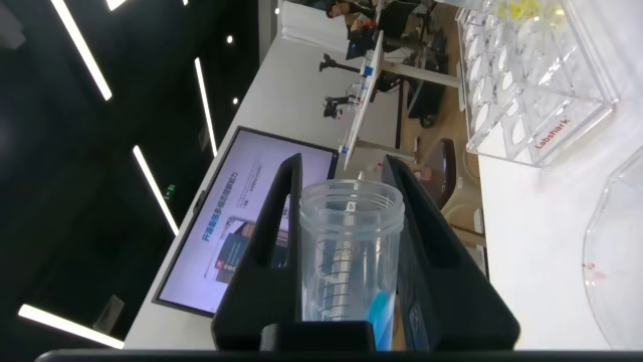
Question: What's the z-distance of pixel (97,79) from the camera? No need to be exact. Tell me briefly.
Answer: Pixel (97,79) sits 312 centimeters from the camera.

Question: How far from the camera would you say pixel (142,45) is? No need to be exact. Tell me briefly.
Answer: The image puts pixel (142,45) at a depth of 362 centimeters.

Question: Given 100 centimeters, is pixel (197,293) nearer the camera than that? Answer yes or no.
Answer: no

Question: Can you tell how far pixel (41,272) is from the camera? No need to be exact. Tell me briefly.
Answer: Pixel (41,272) lies at roughly 307 centimeters from the camera.

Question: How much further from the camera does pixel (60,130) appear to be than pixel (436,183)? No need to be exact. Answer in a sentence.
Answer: The difference in camera distance, pixel (60,130) minus pixel (436,183), is 171 centimeters.

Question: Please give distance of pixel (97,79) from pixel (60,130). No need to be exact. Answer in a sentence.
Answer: The vector from pixel (97,79) to pixel (60,130) has a length of 58 centimeters.

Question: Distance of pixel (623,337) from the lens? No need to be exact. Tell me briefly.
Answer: Pixel (623,337) lies at roughly 19 centimeters from the camera.

